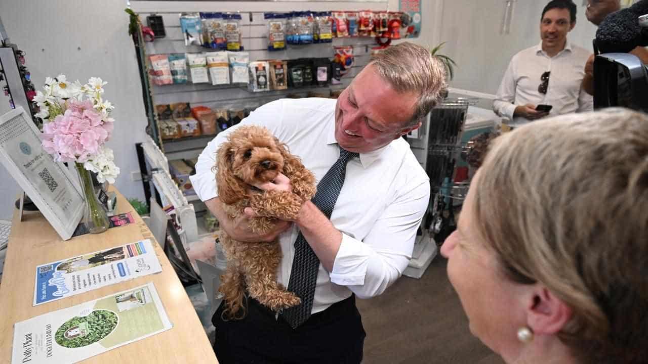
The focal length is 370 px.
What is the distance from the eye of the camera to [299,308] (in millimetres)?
1309

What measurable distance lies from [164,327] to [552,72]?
11.1 ft

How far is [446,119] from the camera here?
10.0 feet

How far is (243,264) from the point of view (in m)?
1.41

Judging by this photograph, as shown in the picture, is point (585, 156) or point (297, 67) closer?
point (585, 156)

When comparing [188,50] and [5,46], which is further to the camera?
[188,50]

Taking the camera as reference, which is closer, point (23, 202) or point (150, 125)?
point (23, 202)

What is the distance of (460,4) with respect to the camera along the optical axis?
4.23 meters

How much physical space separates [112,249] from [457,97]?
9.90 feet

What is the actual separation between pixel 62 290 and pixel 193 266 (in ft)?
2.73

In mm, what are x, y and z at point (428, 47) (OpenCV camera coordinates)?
(1187, -1539, 4168)

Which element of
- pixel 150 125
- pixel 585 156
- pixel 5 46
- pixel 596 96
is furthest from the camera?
pixel 150 125

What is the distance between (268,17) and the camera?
124 inches

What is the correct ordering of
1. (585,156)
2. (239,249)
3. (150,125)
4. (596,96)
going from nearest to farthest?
(585,156)
(596,96)
(239,249)
(150,125)

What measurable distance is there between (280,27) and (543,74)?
2268mm

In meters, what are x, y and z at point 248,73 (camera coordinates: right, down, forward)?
(-0.63, -0.90, 3.03)

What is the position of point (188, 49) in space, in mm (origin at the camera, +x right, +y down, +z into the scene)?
(-1106, -1085, 2984)

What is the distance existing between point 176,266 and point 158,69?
175 centimetres

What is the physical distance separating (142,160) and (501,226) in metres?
3.29

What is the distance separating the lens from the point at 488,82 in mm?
4660

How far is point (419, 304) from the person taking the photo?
2.94 m

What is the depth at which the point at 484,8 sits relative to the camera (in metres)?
4.31

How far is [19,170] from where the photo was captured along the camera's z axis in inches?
53.2
